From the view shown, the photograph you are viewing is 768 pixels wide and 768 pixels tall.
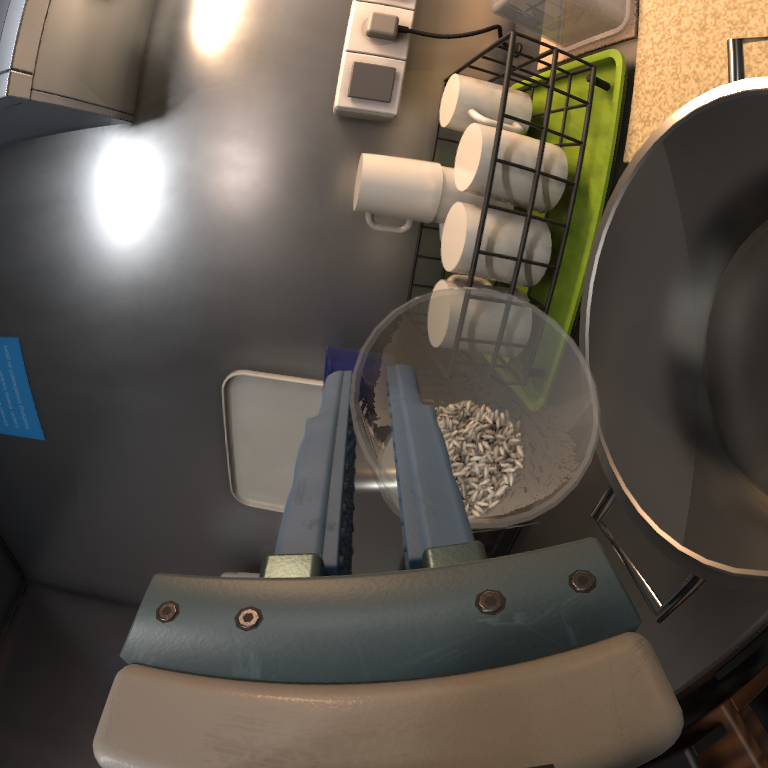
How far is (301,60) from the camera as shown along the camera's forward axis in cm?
43.7

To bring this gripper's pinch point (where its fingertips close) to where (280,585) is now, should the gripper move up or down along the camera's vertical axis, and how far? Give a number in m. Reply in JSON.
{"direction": "down", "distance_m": 0.032}

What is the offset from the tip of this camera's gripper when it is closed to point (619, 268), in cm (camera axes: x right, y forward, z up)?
(13.0, 1.2, 6.2)

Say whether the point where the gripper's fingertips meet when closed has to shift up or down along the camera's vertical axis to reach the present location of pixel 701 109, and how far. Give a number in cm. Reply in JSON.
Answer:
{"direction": "up", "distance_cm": 11.1}

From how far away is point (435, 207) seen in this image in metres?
0.42

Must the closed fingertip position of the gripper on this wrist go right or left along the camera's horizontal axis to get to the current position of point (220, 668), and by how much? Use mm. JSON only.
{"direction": "left", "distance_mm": 18}

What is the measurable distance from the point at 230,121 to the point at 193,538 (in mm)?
869

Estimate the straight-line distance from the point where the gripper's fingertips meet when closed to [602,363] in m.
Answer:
0.12

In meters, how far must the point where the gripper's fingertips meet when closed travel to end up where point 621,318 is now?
0.14

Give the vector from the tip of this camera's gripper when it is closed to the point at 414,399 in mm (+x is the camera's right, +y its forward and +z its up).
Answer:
(15, -34, -4)

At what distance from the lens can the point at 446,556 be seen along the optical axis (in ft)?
0.23

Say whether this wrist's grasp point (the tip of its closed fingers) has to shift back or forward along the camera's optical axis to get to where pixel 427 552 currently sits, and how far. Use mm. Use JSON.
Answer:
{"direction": "back", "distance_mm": 95}

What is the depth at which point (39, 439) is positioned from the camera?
25.49 inches

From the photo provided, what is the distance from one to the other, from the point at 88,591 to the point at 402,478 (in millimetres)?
1401

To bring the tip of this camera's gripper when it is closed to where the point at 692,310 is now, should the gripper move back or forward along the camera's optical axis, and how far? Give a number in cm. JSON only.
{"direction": "forward", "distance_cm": 3.1}

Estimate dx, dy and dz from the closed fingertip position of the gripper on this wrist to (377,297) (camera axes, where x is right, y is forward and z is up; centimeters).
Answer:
(-0.5, 46.6, 14.0)

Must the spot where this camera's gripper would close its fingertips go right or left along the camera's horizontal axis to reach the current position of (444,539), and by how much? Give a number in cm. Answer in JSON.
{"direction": "right", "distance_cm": 1.8}

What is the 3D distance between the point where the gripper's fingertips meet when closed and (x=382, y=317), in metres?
0.50

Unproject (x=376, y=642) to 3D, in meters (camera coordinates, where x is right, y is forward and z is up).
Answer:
(-0.001, 0.048, -0.036)

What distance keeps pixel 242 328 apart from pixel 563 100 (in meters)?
0.57
